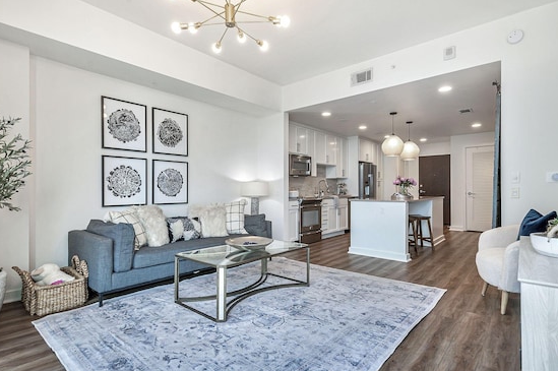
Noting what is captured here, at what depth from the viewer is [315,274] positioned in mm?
3677

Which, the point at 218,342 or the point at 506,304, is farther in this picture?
the point at 506,304

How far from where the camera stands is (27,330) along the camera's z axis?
7.54ft

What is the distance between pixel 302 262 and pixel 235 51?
3.07 meters

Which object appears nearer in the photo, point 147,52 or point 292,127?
point 147,52

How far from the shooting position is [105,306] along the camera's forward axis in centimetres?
271

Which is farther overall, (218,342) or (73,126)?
(73,126)

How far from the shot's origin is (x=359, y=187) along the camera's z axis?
783 centimetres

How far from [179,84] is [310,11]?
1931 mm

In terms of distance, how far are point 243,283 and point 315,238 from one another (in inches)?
121

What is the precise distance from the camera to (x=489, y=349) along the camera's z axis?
2007 mm

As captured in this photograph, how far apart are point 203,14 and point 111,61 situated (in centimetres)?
114

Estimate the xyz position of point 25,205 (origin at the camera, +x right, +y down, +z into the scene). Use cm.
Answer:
(-251, 20, 297)

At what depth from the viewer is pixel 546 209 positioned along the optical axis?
2.98 m

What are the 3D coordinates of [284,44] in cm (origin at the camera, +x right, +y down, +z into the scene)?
(6, -178, 379)

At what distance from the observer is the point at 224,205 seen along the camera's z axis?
4451mm

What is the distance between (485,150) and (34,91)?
879 centimetres

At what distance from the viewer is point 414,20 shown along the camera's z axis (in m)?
3.28

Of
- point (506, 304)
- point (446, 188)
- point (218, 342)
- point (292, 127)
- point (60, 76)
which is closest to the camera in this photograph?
point (218, 342)

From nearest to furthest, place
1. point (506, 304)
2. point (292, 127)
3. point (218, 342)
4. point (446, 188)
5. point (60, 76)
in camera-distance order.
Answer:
1. point (218, 342)
2. point (506, 304)
3. point (60, 76)
4. point (292, 127)
5. point (446, 188)

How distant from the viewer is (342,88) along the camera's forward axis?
4562 mm

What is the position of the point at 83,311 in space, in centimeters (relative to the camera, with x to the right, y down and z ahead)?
(-170, 110, 259)

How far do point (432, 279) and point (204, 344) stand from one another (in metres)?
2.82
